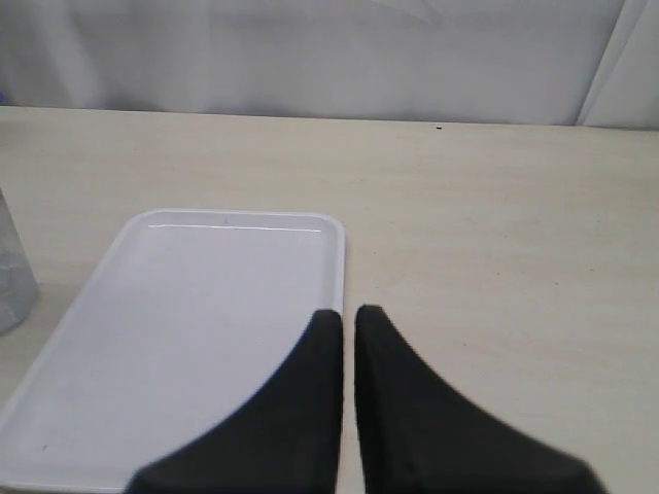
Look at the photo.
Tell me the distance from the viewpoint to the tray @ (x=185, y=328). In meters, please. 0.366 meters
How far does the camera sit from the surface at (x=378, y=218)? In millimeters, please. 484 millimeters
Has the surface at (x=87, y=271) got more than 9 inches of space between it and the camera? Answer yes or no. Yes
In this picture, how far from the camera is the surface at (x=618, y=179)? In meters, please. 0.549 meters
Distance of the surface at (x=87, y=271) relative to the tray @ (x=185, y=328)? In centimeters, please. 11.3 centimeters
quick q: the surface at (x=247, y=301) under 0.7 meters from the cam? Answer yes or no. Yes
